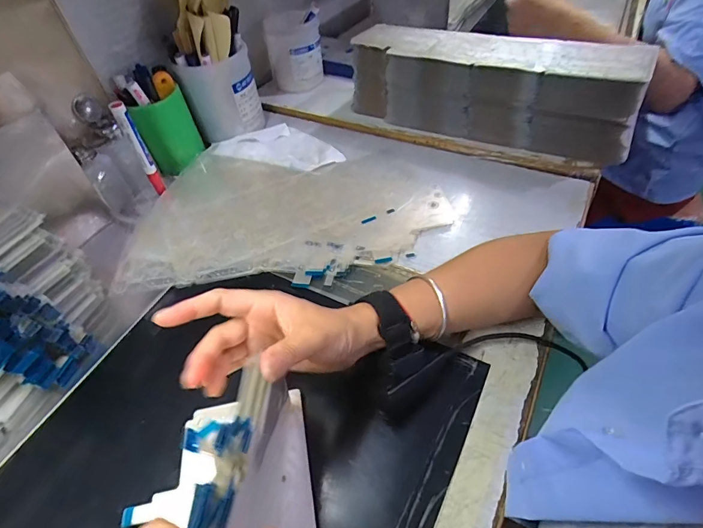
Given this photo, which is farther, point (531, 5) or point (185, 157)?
point (531, 5)

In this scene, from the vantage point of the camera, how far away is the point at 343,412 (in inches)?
13.46

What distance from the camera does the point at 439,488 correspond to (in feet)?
1.008

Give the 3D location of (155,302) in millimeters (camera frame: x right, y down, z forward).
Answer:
(-233, 45, 469)

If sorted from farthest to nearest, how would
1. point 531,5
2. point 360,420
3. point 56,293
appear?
1. point 531,5
2. point 56,293
3. point 360,420

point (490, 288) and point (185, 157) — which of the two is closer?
point (490, 288)

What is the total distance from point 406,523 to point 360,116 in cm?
63.5

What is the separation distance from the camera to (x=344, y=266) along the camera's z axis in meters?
0.470

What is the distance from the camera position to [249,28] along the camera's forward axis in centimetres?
78.5

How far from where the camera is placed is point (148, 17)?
569 mm

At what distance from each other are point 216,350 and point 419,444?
0.182 metres

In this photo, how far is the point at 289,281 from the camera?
469 millimetres

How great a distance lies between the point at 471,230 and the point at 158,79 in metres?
0.488

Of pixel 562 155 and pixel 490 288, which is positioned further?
pixel 562 155

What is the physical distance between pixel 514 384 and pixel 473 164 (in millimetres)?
352

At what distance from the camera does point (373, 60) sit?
626 millimetres

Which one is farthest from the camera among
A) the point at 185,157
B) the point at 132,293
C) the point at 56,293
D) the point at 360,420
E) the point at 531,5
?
the point at 531,5

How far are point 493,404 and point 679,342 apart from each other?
161 mm

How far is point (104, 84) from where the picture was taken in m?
0.560

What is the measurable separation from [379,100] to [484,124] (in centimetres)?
18.4

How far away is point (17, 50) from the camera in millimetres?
466

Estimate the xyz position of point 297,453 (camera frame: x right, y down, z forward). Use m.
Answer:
(-0.044, 0.155, 0.323)

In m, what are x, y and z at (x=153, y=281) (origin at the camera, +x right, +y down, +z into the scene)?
(-0.242, 0.021, 0.485)
